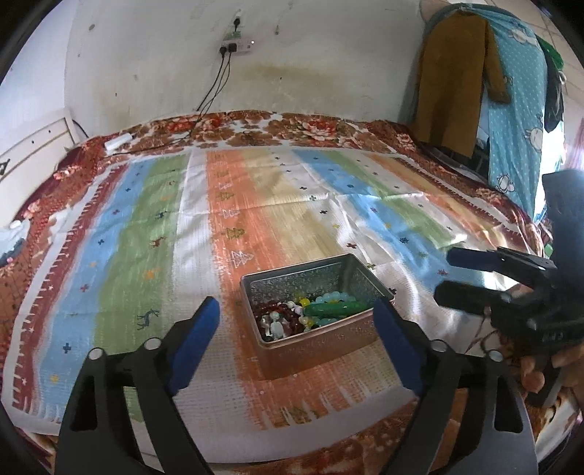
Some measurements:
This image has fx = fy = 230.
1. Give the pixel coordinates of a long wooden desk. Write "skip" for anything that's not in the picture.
skip
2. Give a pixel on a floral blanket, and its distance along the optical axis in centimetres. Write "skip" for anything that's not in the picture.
(292, 128), 98.7 centimeters
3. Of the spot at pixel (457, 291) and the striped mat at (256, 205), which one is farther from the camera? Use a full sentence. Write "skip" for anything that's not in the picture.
Of the striped mat at (256, 205) and the spot at pixel (457, 291), the one sitting further away is the striped mat at (256, 205).
